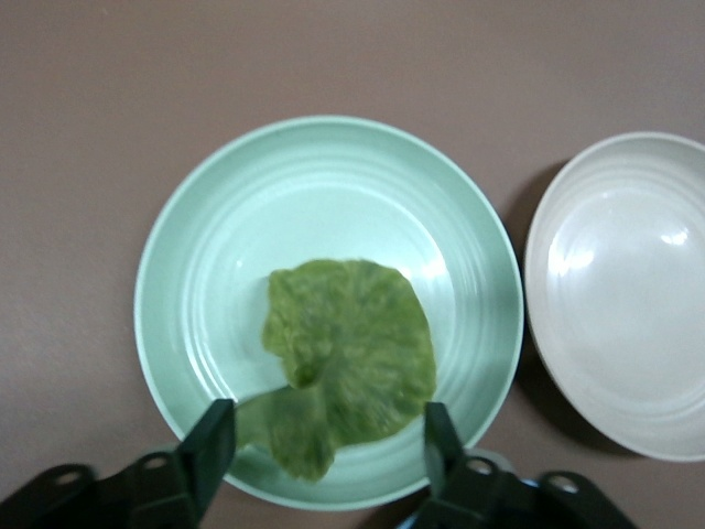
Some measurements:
What's the camera depth reading for the spot at <586, 135>? (in millimeters) 286 millimetres
Could you estimate how far the spot at <497, 283> is from the camera? (in millimeters) 239 millimetres
Compare the depth of the spot at <381, 476> and the spot at <587, 227>; which is closer to the camera? the spot at <381, 476>
So how far is the spot at <586, 135> from the spot at <381, 476>? (in millimeters) 252 millimetres
